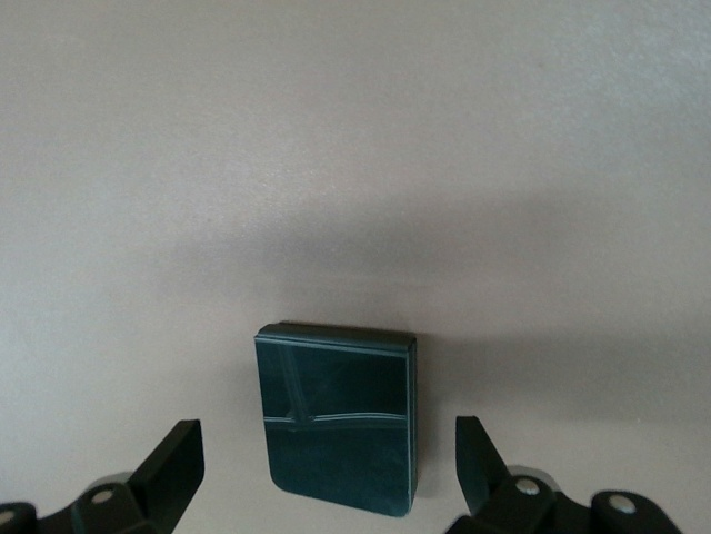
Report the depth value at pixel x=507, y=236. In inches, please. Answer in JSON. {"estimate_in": 6.3}
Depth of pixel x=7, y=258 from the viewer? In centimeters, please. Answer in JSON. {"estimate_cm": 26.6}
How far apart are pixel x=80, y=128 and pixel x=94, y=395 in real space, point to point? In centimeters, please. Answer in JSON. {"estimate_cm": 16.0}
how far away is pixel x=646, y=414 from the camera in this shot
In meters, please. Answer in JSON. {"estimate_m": 0.156}
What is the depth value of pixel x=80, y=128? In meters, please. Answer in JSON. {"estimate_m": 0.220}
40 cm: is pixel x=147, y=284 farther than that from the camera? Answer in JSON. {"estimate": false}
